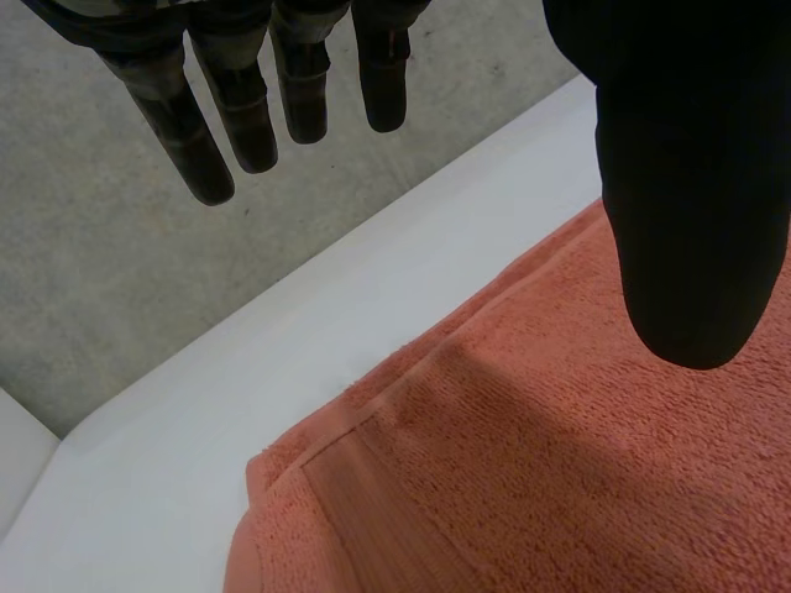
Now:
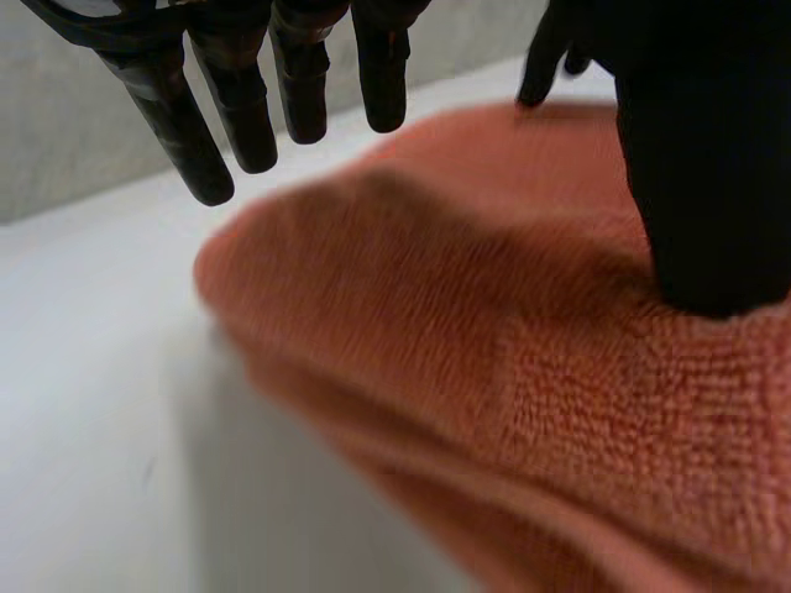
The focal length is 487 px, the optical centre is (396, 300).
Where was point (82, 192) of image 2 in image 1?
[314, 247]
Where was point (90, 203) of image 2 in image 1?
[325, 253]
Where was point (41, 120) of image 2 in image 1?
[280, 197]
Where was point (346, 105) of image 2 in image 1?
[505, 117]
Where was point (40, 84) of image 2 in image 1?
[276, 170]
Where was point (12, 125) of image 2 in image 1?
[263, 207]
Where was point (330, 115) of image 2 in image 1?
[493, 130]
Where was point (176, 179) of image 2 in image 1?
[385, 218]
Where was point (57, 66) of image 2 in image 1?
[285, 152]
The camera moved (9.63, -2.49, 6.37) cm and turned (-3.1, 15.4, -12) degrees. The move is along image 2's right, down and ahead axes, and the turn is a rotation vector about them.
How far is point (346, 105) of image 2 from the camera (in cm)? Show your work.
In image 1: (505, 117)
Lens distortion: small
Corrected for the turn = (505, 117) rotated by (3.1, -15.4, 12) degrees = (412, 106)
Shift in x = 412 - 346 = 66 px
Pixels from centre = 412 - 396 = 16 px
Depth = (focal length * move right - pixels from centre * move ahead) / shift = (487 * 9.63 - 16 * 6.37) / 66 = (4689.81 - 101.92) / 66 = 4587.89 / 66 = 69.5 cm
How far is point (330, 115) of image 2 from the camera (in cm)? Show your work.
In image 1: (493, 130)
Lens distortion: small
Corrected for the turn = (493, 130) rotated by (3.1, -15.4, 12) degrees = (398, 115)
Shift in x = 398 - 330 = 68 px
Pixels from centre = 398 - 396 = 2 px
Depth = (focal length * move right - pixels from centre * move ahead) / shift = (487 * 9.63 - 2 * 6.37) / 68 = (4689.81 - 12.74) / 68 = 4677.07 / 68 = 68.8 cm
